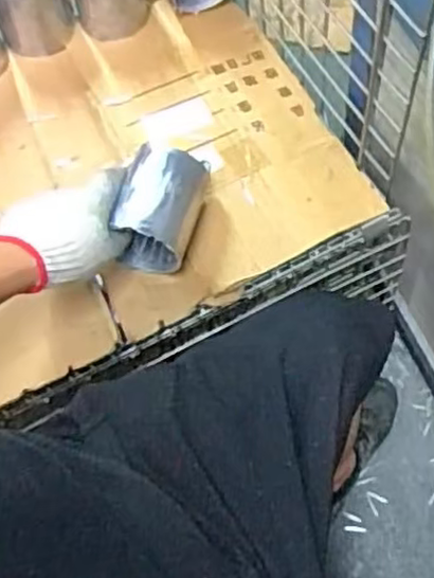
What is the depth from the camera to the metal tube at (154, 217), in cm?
75.5
